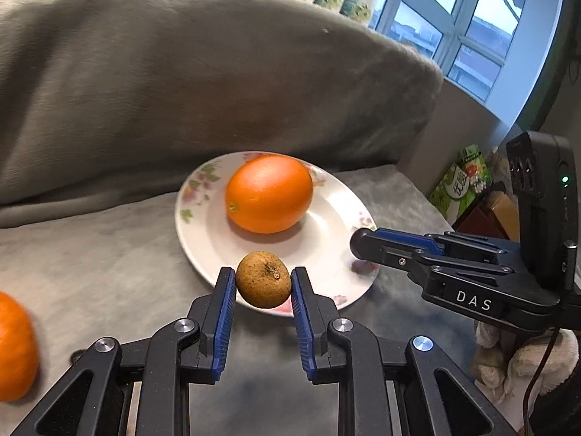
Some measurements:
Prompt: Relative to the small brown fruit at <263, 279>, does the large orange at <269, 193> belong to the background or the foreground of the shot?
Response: the background

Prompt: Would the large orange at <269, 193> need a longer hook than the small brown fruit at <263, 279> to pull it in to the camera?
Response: yes

